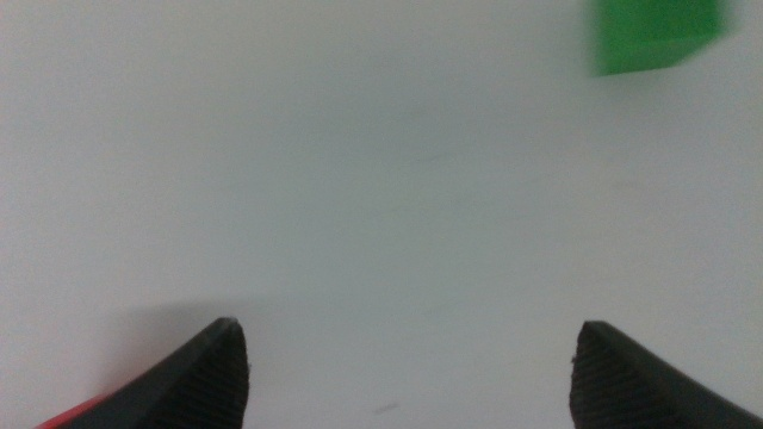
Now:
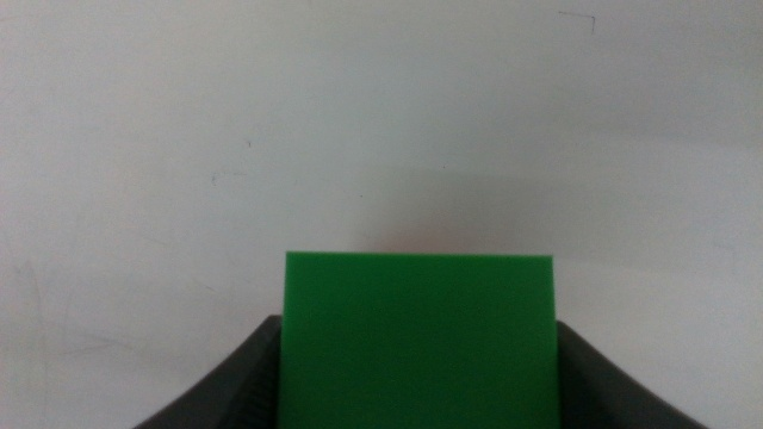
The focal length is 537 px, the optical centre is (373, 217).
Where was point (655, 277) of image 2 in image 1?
[311, 363]
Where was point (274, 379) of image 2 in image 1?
on the gripper
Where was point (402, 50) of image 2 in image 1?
[129, 235]
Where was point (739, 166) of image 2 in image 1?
[358, 280]
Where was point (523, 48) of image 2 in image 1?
[212, 221]
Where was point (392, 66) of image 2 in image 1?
[124, 247]
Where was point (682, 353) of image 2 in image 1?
[332, 409]
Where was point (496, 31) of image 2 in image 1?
[192, 212]
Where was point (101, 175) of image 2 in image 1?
out of view
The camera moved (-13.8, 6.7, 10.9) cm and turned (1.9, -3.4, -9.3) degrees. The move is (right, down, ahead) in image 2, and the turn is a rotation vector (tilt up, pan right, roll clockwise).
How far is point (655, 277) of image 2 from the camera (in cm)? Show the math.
Same point in image 1: (311, 363)
Lens distortion: small
Without the rotation = (311, 363) rotated by (-1.9, 3.4, 9.3) degrees = (318, 372)
Parallax in x = 318 − 655 = -337 px
Pixels from centre = 318 − 373 = -55 px
Depth = (focal length × move right − pixels from centre × move ahead) ÷ parallax = (537 × (-13.8) − (-55) × 10.9) ÷ (-337) = (-7410.6 − (-599.5)) ÷ (-337) = -6811.1 ÷ (-337) = 20.2 cm
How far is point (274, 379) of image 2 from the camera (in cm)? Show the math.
Same point in image 1: it moves with the camera, so can't triangulate
Depth by eye ≈ 10.3 cm
